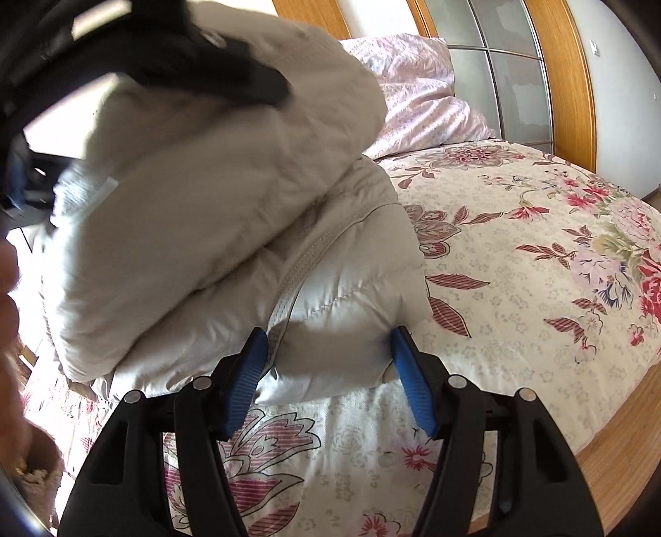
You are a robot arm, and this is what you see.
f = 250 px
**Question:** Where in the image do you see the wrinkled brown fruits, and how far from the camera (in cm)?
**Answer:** The camera can't see the wrinkled brown fruits from here.

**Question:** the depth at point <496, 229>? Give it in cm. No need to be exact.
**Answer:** Estimated at 18 cm.

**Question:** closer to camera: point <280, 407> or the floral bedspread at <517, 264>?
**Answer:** The nearer one is point <280, 407>.

